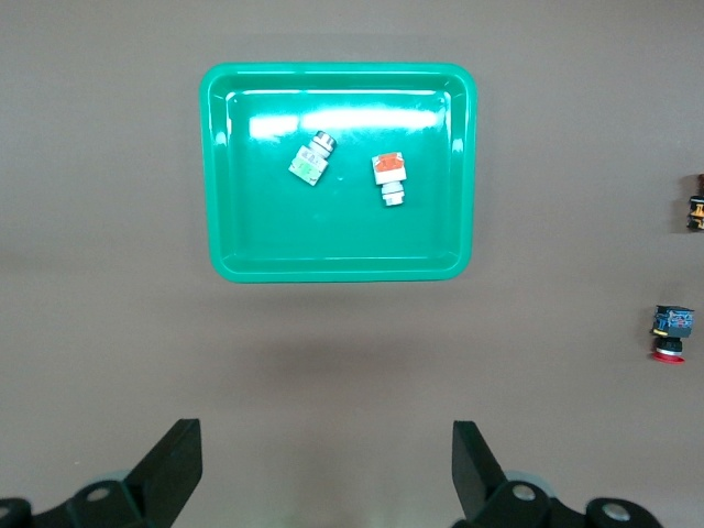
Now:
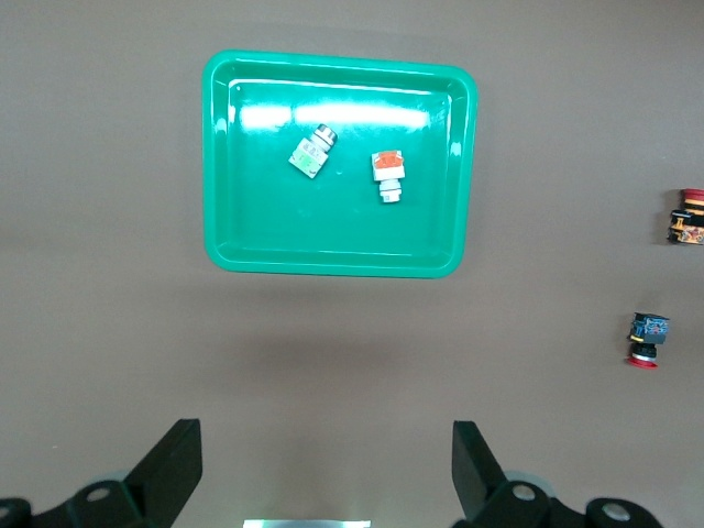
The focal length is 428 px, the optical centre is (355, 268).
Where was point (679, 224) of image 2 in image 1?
[698, 211]
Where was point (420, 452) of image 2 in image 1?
[439, 458]
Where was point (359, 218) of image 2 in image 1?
[363, 223]
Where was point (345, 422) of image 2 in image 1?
[361, 430]
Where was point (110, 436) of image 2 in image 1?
[129, 450]
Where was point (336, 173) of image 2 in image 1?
[337, 179]
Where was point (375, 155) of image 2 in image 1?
[375, 158]
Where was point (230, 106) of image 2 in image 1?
[228, 119]
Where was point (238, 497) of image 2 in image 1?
[257, 508]
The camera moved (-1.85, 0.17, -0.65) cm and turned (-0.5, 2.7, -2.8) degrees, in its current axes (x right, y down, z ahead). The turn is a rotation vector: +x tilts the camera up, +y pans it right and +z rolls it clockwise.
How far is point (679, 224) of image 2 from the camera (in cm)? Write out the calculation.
Same point in image 1: (698, 211)
Lens distortion: small
Without the rotation = (698, 211) rotated by (0.5, -2.7, 2.8) degrees = (669, 225)
Shift in x = 669 - 679 = -10 px
Pixels from centre = 669 - 355 = 314 px
Depth = (focal length * move right - pixels from centre * move ahead) / shift = (428 * (-1.85) - 314 * (-0.65)) / (-10) = (-791.8 - (-204.1)) / (-10) = -587.7 / (-10) = 58.8 cm
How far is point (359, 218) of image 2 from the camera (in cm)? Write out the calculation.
Same point in image 1: (363, 223)
Lens distortion: small
Without the rotation = (363, 223) rotated by (0.5, -2.7, 2.8) degrees = (345, 219)
Shift in x = 345 - 359 = -14 px
Pixels from centre = 345 - 355 = -10 px
Depth = (focal length * move right - pixels from centre * move ahead) / shift = (428 * (-1.85) - (-10) * (-0.65)) / (-14) = (-791.8 - 6.5) / (-14) = -798.3 / (-14) = 57.0 cm
